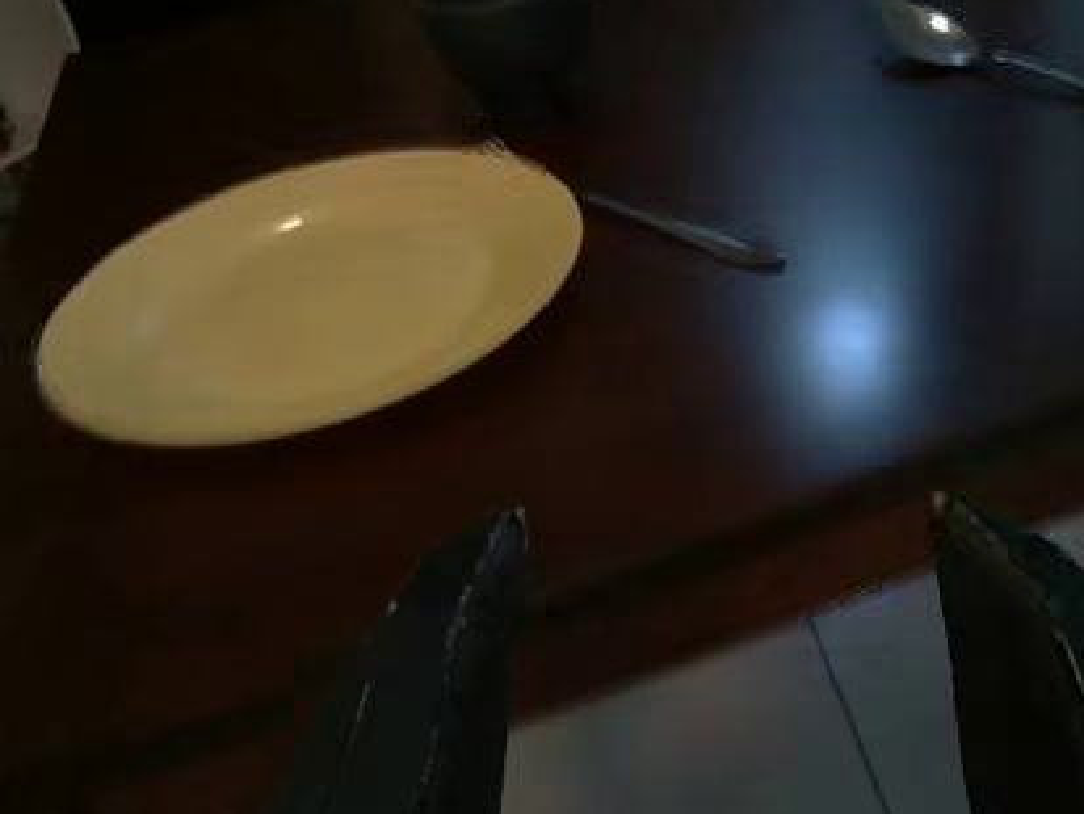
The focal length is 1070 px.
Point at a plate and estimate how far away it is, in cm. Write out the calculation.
Position in the image: (311, 295)
Edge pixels: (39, 387), (575, 208)
Size in the image = sqrt((575 - 39)**2 + (387 - 208)**2) = 565 px
Actual size ~ 20.7 cm
Depth = focal length * actual size / size in the image = 1070 * 20.7 / 565 = 39.2 cm
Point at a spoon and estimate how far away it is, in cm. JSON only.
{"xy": [925, 32], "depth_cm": 52.3}
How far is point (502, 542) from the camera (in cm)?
10.2
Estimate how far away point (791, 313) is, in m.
0.368
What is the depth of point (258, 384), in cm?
38.3
